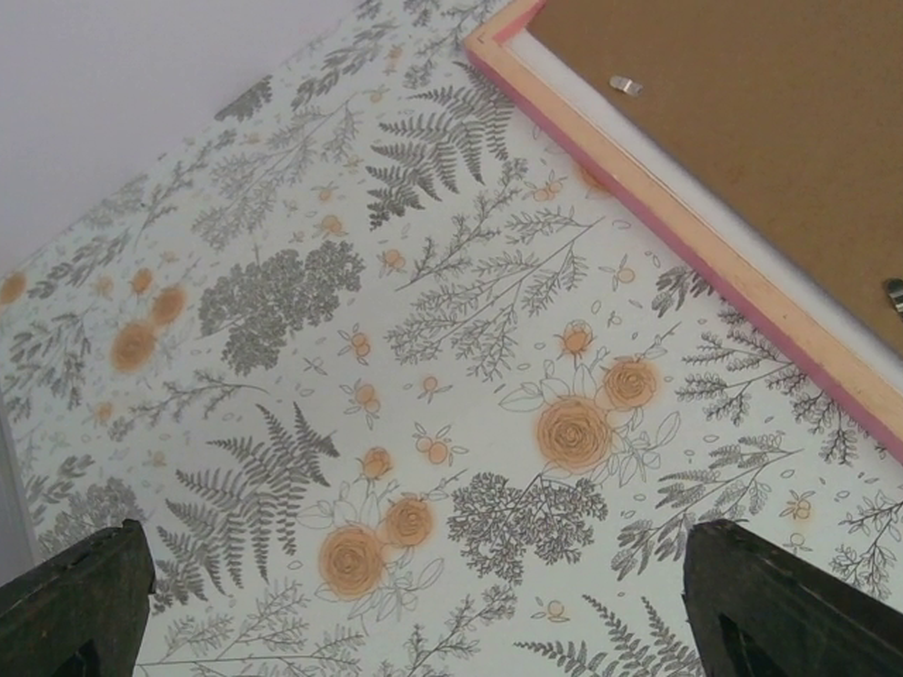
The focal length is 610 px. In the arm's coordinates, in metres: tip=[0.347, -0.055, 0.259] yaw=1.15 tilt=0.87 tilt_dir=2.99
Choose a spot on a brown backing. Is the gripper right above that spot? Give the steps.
Brown backing: at (816, 102)
Where the gripper would land: (563, 576)
Offset right in the image ≈ 0.170 m
Offset up in the image ≈ 0.248 m
Image right, in the arm's axes = (cos(yaw), sin(yaw)) = (cos(1.15), sin(1.15)) = (0.408, 0.913)
Image up, in the arm's axes = (-sin(yaw), cos(yaw)) = (-0.913, 0.408)
Move = offset right × image right + offset up × image up = 0.170 × (0.408, 0.913) + 0.248 × (-0.913, 0.408) = (-0.157, 0.256) m
New position = tip + move = (0.347, -0.055) + (-0.157, 0.256) = (0.190, 0.201) m
Length of the move = √((-0.157)² + 0.256²) = 0.300 m
Lined up (within 0.02 m)? 0.300 ≥ 0.02, so no
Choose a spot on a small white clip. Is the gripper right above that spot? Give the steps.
Small white clip: at (621, 83)
Where the gripper would land: (563, 576)
Offset right in the image ≈ 0.070 m
Offset up in the image ≈ 0.292 m
Image right, in the arm's axes = (cos(yaw), sin(yaw)) = (cos(1.15), sin(1.15)) = (0.408, 0.913)
Image up, in the arm's axes = (-sin(yaw), cos(yaw)) = (-0.913, 0.408)
Move = offset right × image right + offset up × image up = 0.070 × (0.408, 0.913) + 0.292 × (-0.913, 0.408) = (-0.238, 0.183) m
New position = tip + move = (0.347, -0.055) + (-0.238, 0.183) = (0.109, 0.128) m
Length of the move = √((-0.238)² + 0.183²) = 0.300 m
Lined up (within 0.02 m)? 0.300 ≥ 0.02, so no
